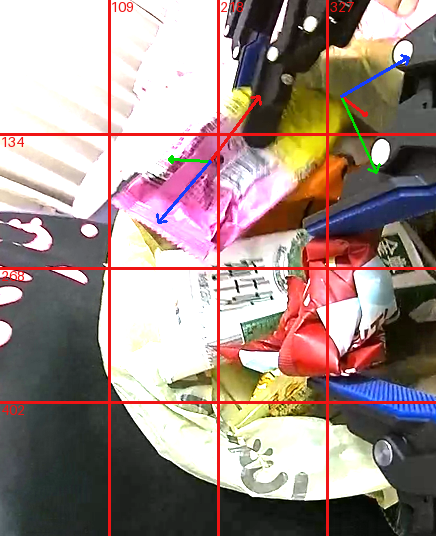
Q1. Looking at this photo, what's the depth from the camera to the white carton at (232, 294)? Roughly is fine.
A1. Somewhere near 17cm.

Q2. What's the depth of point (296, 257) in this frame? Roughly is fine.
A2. The depth is 17cm.

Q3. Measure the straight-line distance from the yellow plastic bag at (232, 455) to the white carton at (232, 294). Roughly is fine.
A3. approx 7cm

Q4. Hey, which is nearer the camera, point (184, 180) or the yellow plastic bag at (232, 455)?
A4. Going with the yellow plastic bag at (232, 455).

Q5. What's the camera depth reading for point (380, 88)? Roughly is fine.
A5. 15cm, roughly.

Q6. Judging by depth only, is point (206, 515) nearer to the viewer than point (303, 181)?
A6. Yep

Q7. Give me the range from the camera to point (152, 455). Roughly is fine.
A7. About 15cm from the camera.

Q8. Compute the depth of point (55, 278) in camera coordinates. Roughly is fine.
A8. 36cm.

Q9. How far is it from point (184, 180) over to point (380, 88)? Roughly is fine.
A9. roughly 11cm

